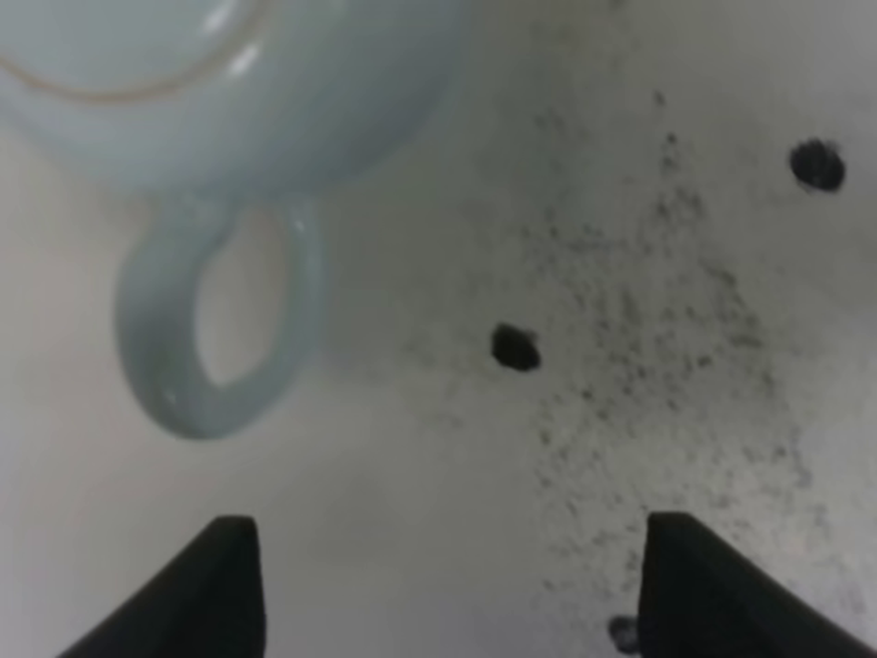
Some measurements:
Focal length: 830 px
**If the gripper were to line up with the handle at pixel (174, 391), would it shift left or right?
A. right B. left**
B.

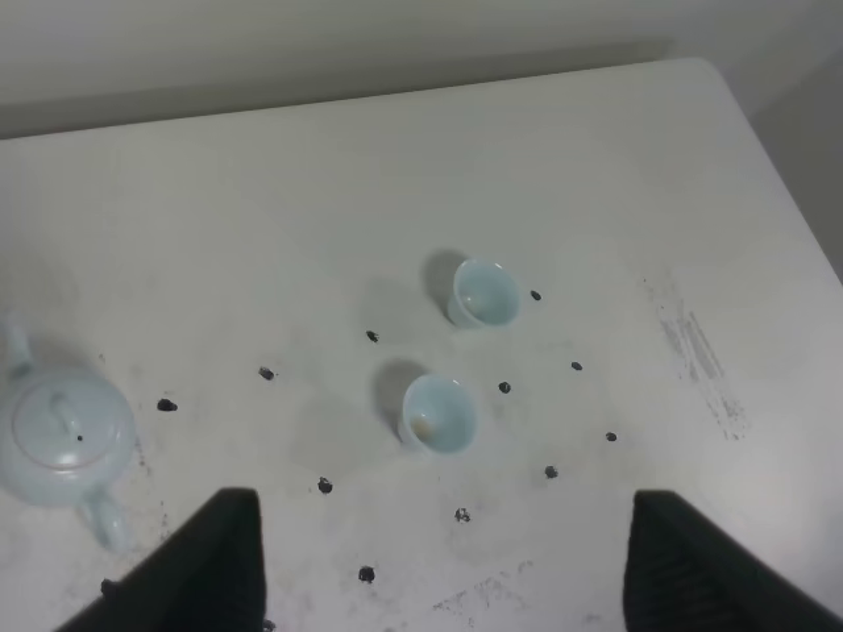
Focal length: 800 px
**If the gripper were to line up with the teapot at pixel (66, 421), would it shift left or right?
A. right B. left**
B.

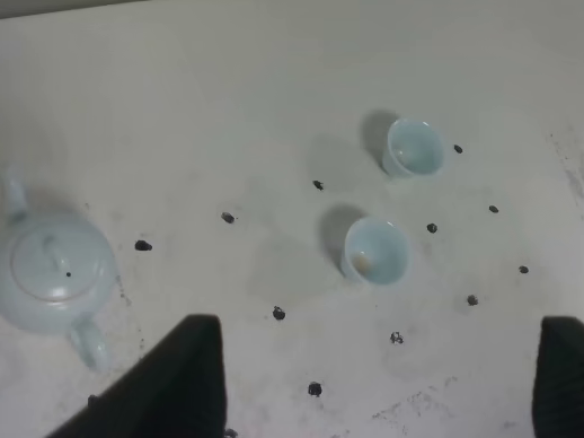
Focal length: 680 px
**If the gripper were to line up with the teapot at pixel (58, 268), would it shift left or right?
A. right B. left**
B.

